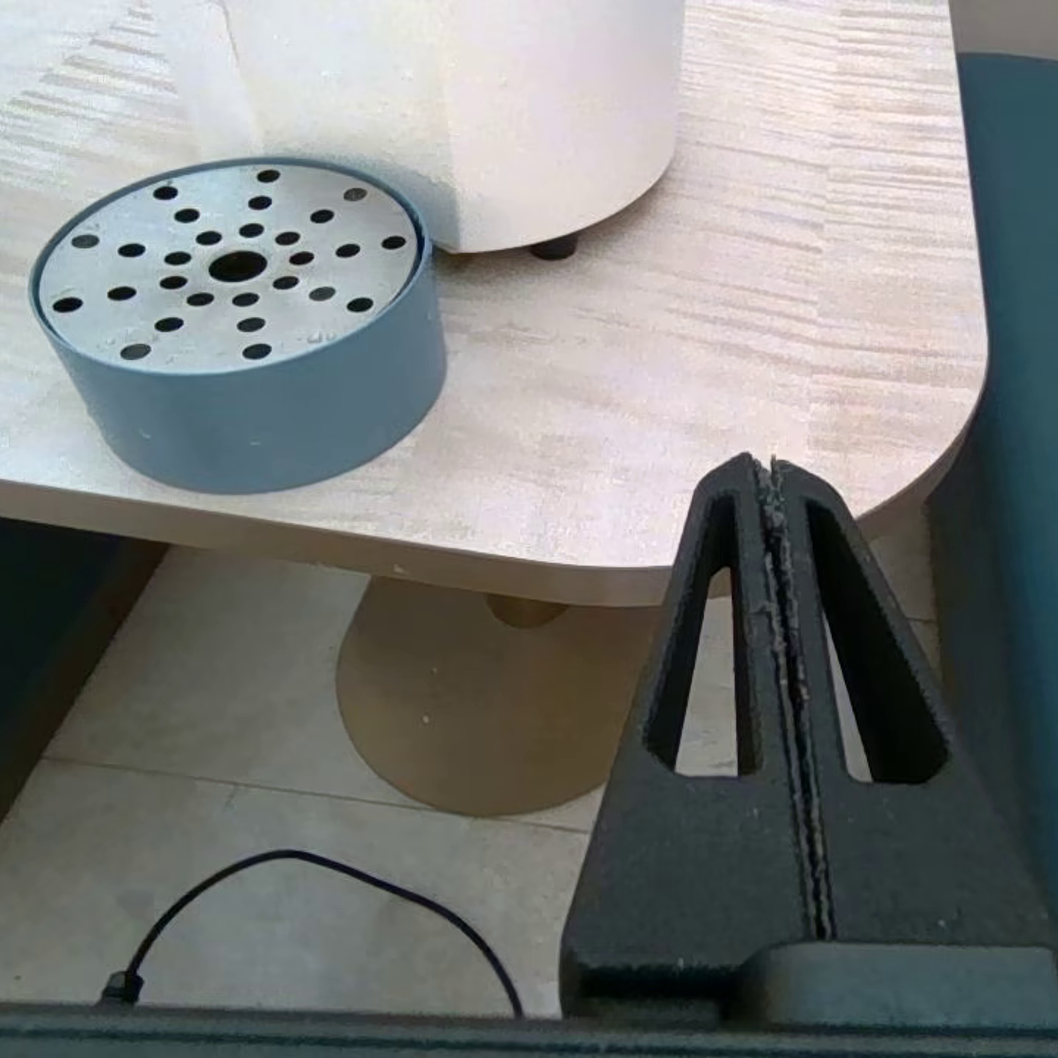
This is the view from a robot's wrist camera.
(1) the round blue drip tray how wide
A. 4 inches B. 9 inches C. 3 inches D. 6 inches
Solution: A. 4 inches
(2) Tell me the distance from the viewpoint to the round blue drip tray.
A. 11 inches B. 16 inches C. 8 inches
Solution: A. 11 inches
